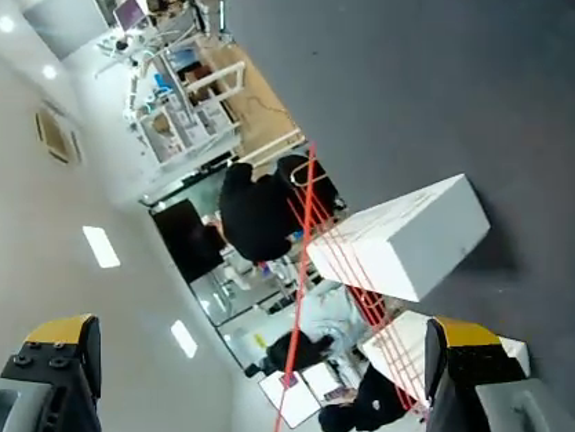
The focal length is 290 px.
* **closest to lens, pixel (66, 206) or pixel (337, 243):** Pixel (337, 243)
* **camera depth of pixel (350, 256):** 0.3 meters
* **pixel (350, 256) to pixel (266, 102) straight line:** 2.9 meters
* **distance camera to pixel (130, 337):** 2.8 meters
